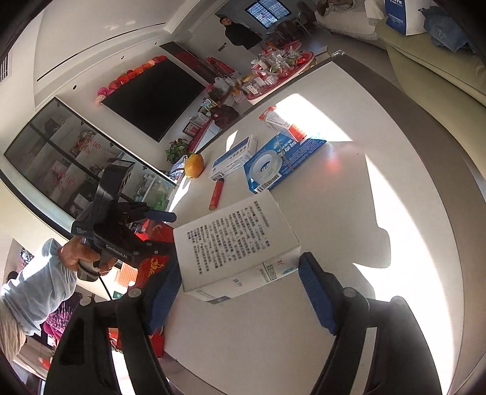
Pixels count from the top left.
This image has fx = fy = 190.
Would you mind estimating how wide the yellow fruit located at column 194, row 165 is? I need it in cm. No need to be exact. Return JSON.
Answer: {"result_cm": 6}
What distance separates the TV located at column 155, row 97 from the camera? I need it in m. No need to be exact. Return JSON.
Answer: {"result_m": 2.26}
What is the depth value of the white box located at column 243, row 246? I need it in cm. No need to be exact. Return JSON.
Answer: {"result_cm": 10}
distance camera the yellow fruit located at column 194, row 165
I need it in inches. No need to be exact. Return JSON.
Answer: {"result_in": 21}
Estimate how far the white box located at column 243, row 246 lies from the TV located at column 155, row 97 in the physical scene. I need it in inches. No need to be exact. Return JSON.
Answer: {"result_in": 118}
